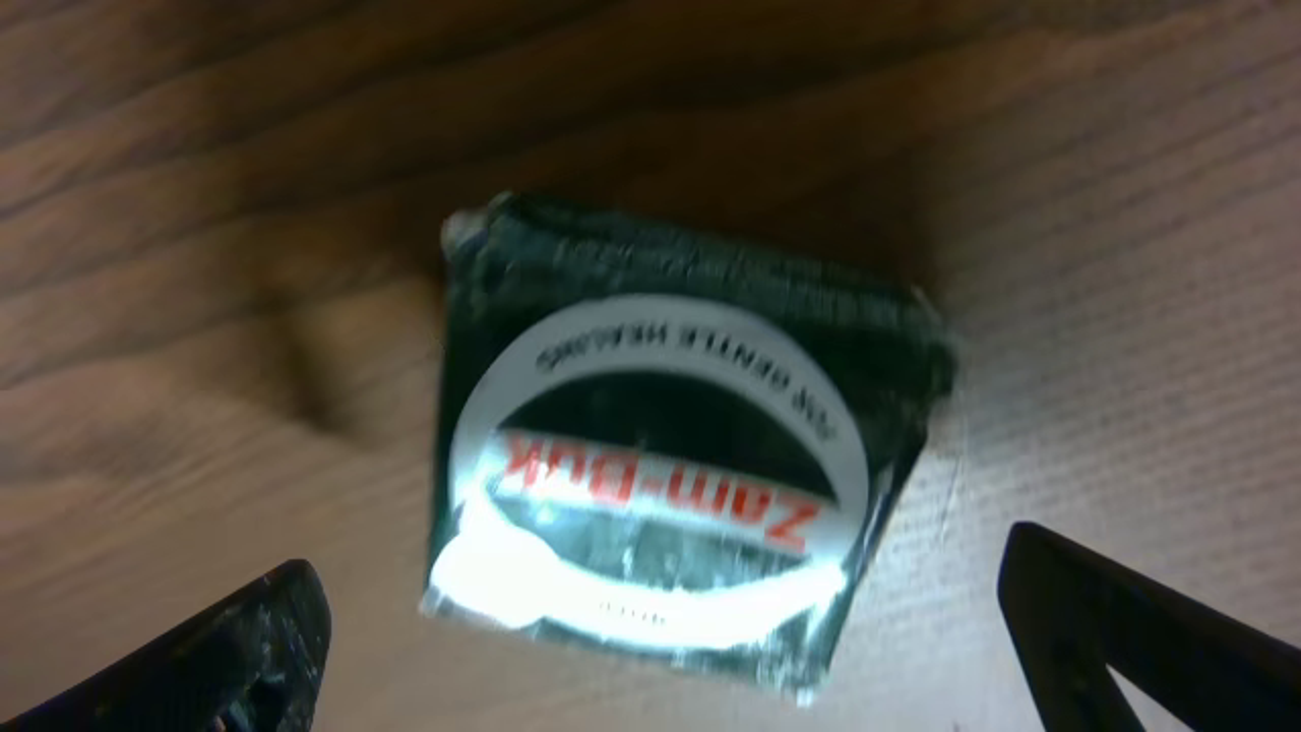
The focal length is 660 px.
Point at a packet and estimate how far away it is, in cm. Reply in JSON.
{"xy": [698, 379], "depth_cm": 8.2}
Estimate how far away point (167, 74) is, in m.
0.096
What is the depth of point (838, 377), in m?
0.079
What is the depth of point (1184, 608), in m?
0.069
